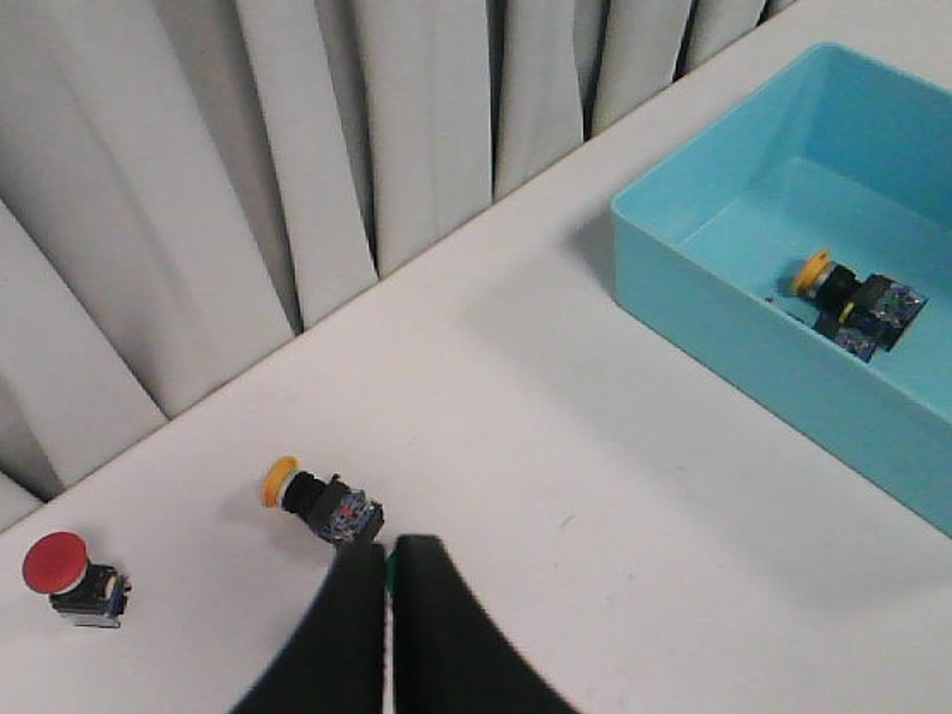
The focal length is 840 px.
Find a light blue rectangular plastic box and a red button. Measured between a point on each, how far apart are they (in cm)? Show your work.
Light blue rectangular plastic box: at (836, 158), depth ~ 67.3 cm
Red button: at (55, 565), depth ~ 49.5 cm
Gap across the image ~ 61.3 cm
Depth gap = 67.3 - 49.5 = 17.8 cm
Distance = sqrt(gap across the image**2 + depth gap**2) = sqrt(61.3**2 + 17.8**2) = 63.8 cm
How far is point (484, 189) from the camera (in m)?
0.69
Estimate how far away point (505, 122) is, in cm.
66.5
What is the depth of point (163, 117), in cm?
44.3
